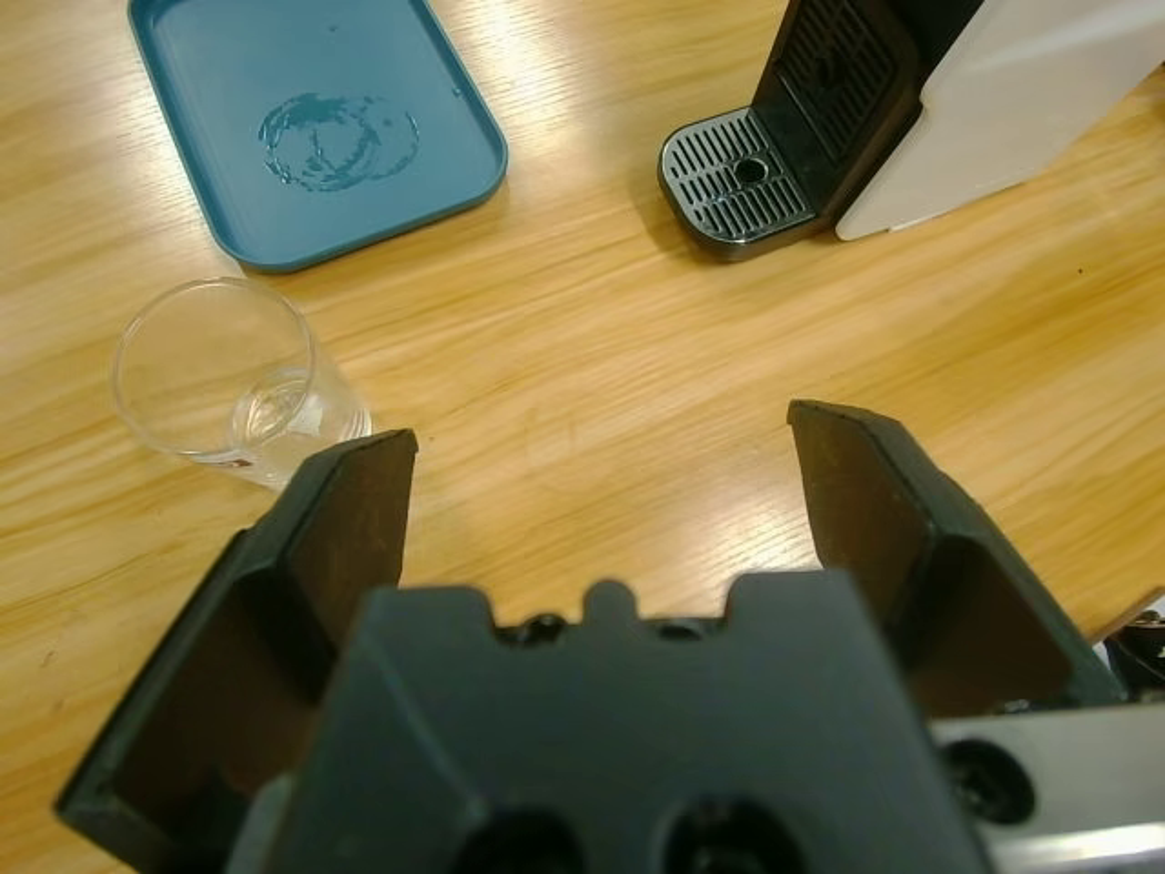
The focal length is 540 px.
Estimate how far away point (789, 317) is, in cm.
32.7
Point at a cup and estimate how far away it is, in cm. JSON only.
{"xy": [228, 386], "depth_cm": 27.9}
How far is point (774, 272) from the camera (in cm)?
33.3
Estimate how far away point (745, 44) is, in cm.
37.4
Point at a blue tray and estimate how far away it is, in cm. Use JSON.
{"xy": [334, 128], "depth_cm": 31.9}
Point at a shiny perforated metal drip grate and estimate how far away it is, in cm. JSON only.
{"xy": [725, 173], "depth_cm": 31.5}
